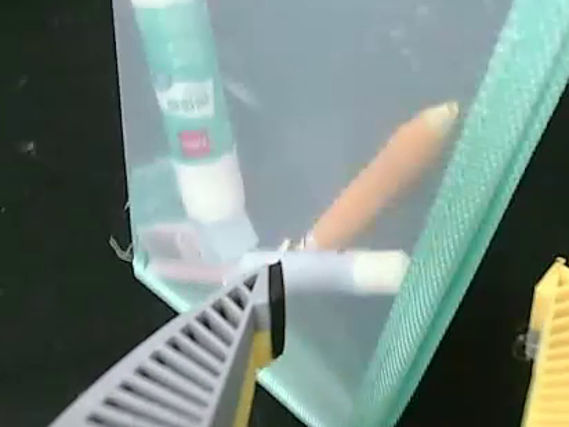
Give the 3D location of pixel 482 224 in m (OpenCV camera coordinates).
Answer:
(0.040, 0.002, 0.124)

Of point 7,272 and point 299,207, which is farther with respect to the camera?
point 7,272

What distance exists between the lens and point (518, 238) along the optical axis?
29.7 centimetres

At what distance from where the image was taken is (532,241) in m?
0.297

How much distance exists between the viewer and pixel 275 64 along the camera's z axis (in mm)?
154

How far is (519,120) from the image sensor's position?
109 mm

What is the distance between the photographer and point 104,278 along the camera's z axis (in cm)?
27.2

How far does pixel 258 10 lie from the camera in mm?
149

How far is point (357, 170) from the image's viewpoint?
0.151 meters

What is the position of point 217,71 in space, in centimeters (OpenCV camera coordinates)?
(-1.8, -3.9, 16.9)

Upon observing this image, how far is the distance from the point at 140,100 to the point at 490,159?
0.122 meters

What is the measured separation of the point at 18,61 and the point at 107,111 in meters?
0.059

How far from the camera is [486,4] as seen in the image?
0.106 m

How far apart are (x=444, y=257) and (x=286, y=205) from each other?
6.0cm

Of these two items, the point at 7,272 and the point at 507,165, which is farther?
the point at 7,272

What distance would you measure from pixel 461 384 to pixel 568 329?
0.160 m

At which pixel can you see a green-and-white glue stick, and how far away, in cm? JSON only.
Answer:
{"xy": [184, 102], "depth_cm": 18.4}

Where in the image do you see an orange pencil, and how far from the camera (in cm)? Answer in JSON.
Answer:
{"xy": [376, 174], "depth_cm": 14.7}

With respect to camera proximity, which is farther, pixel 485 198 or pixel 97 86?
pixel 97 86
